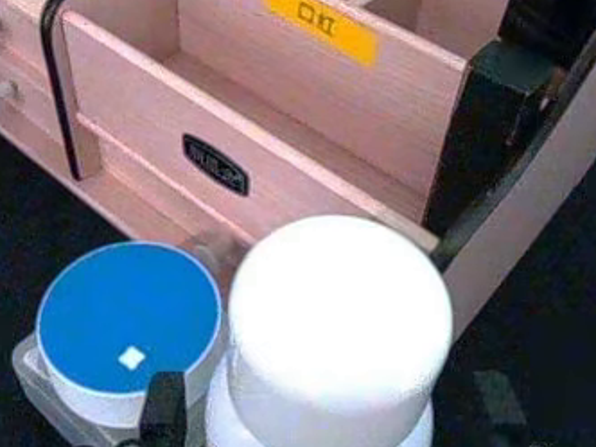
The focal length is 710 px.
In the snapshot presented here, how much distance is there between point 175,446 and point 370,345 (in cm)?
6.4

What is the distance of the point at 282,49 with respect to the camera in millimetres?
260

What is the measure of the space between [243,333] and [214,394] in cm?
4.9

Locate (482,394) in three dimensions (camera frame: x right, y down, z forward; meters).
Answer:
(0.039, 0.036, 0.153)

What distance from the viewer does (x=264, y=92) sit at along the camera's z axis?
11.06 inches

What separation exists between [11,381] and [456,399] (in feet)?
0.52

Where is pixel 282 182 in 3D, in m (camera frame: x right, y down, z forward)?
(-0.004, -0.012, 0.208)

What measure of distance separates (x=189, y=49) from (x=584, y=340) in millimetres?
200

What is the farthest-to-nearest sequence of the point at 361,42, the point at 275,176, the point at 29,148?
the point at 29,148 → the point at 361,42 → the point at 275,176

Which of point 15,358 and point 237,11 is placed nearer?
point 15,358

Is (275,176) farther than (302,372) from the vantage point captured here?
Yes

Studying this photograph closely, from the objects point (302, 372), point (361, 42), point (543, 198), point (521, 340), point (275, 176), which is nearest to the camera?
point (302, 372)

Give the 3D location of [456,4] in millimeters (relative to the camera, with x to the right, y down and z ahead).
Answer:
(62, -85, 268)

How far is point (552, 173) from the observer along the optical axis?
0.781 feet

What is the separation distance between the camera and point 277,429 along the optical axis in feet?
0.36

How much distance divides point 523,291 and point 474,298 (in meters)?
0.05

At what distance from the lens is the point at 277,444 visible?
115 millimetres

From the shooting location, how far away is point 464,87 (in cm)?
18.9

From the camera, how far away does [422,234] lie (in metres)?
0.18

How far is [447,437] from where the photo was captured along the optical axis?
250 millimetres

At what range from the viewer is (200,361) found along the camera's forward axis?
0.20 meters

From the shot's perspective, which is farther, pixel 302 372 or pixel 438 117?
pixel 438 117

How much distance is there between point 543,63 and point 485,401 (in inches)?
3.63
